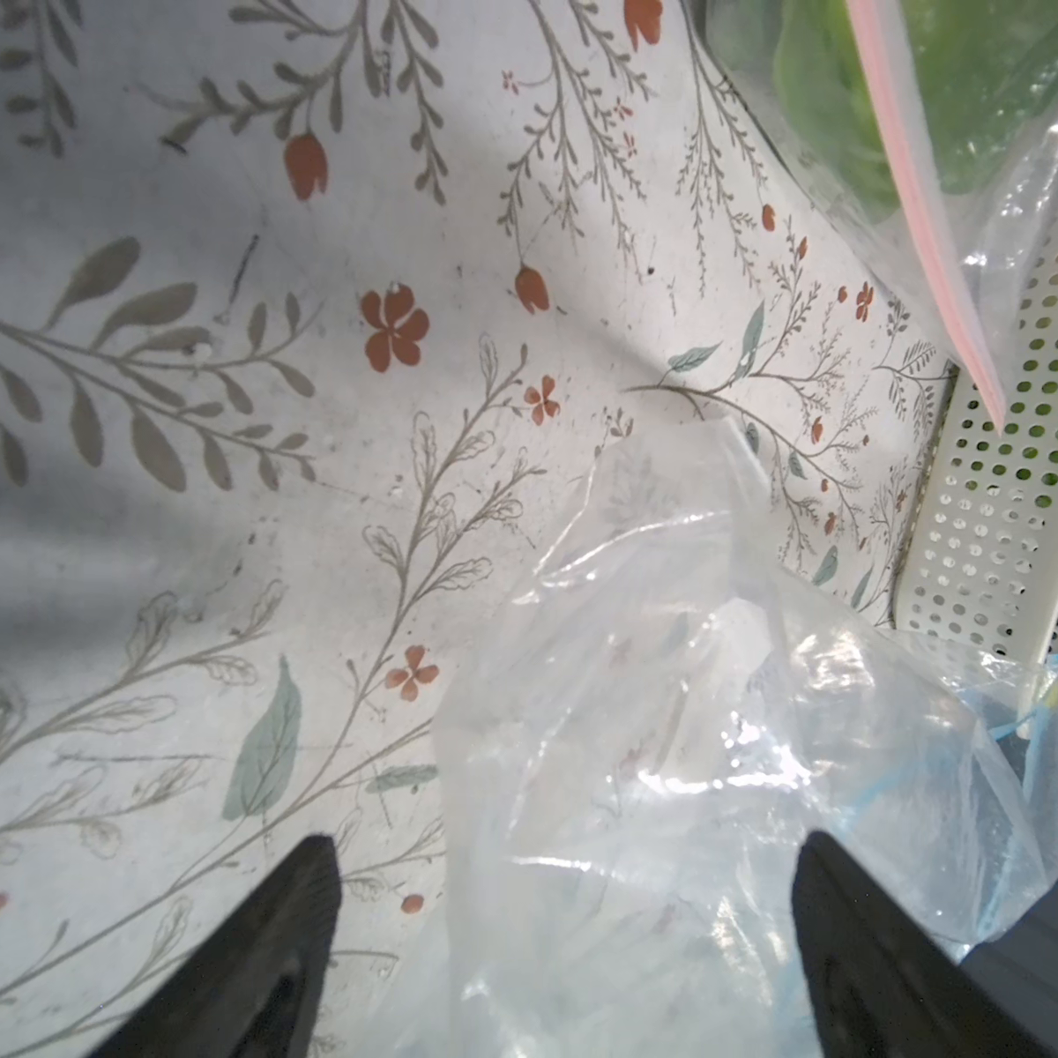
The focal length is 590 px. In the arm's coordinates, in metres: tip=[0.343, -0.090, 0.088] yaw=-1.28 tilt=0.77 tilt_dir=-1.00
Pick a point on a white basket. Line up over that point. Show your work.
White basket: pixel (1007, 560)
Where the gripper would land: (368, 689)
Offset right in the picture ≈ 0.345 m
Offset up in the picture ≈ -0.033 m (measured in the arm's xy plane; from this camera angle, the point appears above the landing spot)
Picture right, in the arm's axes = (cos(yaw), sin(yaw)) = (cos(-1.28), sin(-1.28)) = (0.287, -0.958)
Picture up, in the arm's axes = (-sin(yaw), cos(yaw)) = (0.958, 0.287)
Move = offset right × picture right + offset up × picture up = 0.345 × (0.287, -0.958) + (-0.033) × (0.958, 0.287) = (0.067, -0.340) m
New position = tip + move = (0.343, -0.090) + (0.067, -0.340) = (0.410, -0.430) m
Length of the move = √(0.067² + (-0.340)²) = 0.347 m
Lined up before the move (within 0.02 m)? 0.347 ≥ 0.02, so no
